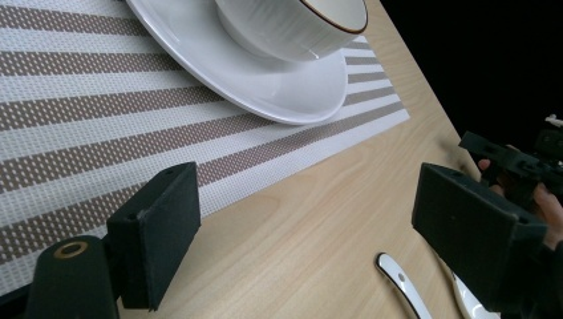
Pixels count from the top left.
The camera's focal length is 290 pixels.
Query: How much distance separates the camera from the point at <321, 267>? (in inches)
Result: Approximately 7.0 in
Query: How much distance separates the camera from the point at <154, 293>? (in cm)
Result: Approximately 6.5 cm
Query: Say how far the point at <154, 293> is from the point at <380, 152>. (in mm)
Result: Approximately 258 mm
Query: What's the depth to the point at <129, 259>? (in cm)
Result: Approximately 6.2 cm
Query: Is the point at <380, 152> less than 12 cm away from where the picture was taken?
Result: No
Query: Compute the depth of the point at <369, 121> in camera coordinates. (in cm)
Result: Approximately 29.9 cm
